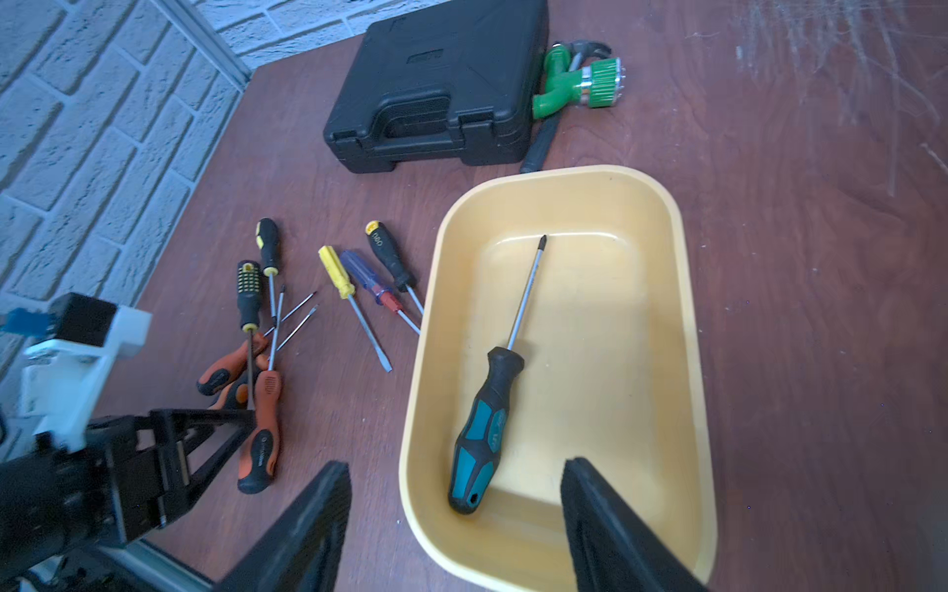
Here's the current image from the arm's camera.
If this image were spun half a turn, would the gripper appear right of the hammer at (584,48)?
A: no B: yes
B: yes
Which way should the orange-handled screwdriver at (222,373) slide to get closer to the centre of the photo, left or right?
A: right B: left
A: right
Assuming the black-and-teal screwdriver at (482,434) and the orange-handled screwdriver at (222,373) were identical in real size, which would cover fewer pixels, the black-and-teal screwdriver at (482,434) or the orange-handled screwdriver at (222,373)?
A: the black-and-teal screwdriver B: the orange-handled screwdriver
B: the orange-handled screwdriver
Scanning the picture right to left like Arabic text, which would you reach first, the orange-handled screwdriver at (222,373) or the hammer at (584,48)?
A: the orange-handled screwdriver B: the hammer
B: the hammer
